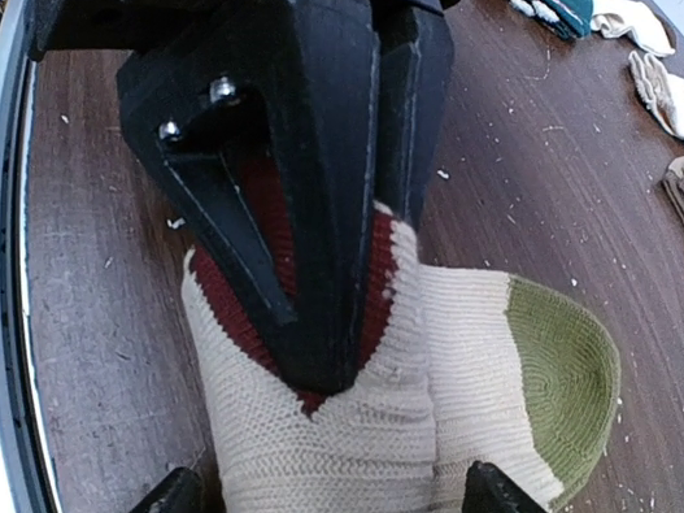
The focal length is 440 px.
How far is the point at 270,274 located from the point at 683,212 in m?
0.264

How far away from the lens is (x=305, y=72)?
6.3cm

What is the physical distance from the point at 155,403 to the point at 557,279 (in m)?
0.154

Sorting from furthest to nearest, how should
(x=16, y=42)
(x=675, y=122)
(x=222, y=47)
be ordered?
(x=675, y=122) → (x=16, y=42) → (x=222, y=47)

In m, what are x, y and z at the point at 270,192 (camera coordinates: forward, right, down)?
(0.090, -0.015, -0.013)

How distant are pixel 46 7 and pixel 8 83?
0.369ft

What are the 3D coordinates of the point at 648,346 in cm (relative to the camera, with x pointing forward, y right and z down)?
(16.9, 14.3, 4.2)

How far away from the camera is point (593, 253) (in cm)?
18.1

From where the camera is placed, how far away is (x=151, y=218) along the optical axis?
13.1cm

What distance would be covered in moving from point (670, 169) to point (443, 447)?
0.833ft

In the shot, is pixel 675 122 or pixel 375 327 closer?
pixel 375 327

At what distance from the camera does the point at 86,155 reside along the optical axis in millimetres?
133

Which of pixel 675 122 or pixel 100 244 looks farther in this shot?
pixel 675 122

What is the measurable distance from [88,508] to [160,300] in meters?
0.064

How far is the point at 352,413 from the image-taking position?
83mm

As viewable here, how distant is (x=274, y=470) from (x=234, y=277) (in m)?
0.040

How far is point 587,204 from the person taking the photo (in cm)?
19.3

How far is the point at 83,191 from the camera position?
128mm

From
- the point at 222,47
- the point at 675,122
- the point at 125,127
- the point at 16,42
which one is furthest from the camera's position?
the point at 675,122

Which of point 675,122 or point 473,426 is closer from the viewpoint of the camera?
point 473,426

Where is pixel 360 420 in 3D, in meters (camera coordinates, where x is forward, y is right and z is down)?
(0.083, 0.004, 0.032)

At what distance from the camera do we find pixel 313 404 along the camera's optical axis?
8.5 centimetres

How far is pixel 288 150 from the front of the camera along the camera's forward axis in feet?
0.233
